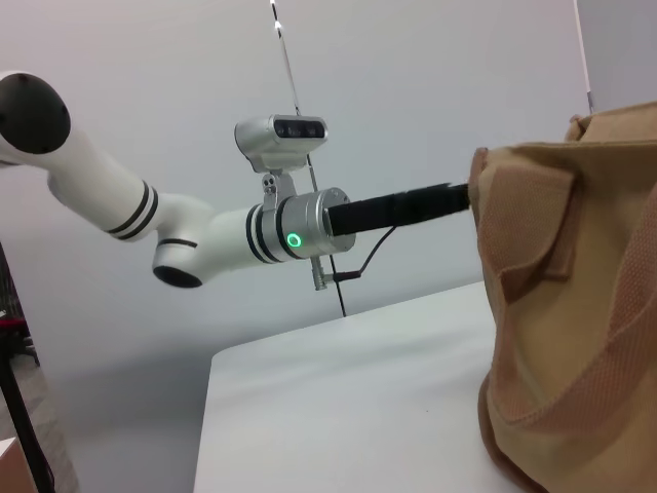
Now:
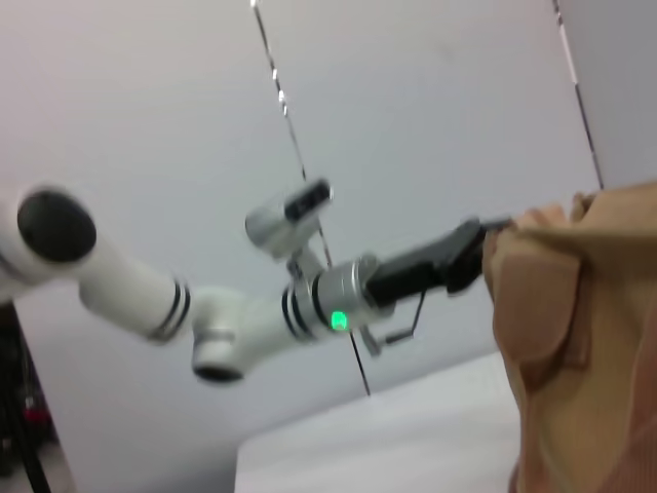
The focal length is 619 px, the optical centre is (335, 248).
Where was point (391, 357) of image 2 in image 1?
[369, 282]
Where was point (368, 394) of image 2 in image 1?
[343, 316]
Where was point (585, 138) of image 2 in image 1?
[581, 75]
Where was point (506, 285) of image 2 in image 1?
[497, 196]
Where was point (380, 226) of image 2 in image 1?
[368, 150]
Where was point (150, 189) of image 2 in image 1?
[135, 92]
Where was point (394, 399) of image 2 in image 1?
[370, 320]
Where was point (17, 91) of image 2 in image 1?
out of view
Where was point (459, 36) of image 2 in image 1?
out of view
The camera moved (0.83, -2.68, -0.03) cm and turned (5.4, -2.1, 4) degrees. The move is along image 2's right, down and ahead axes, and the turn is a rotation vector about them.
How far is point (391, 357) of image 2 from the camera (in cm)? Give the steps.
In image 1: (369, 282)
Lens distortion: small
Corrected for the turn = (369, 282) rotated by (-5.4, 2.1, -4) degrees = (397, 338)
Shift in y = 338 − 357 = -19 px
Pixels from centre = 338 − 248 = 90 px
Depth = (focal length × move down − pixels from centre × move ahead) / shift = (619 × (-2.68) − 90 × (-0.03)) / (-19) = (-1658.92 − (-2.7)) / (-19) = -1656.22 / (-19) = 87.2 cm
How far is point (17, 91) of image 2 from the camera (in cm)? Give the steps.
In image 1: out of view, so can't triangulate
Depth by eye ≈ 80.2 cm
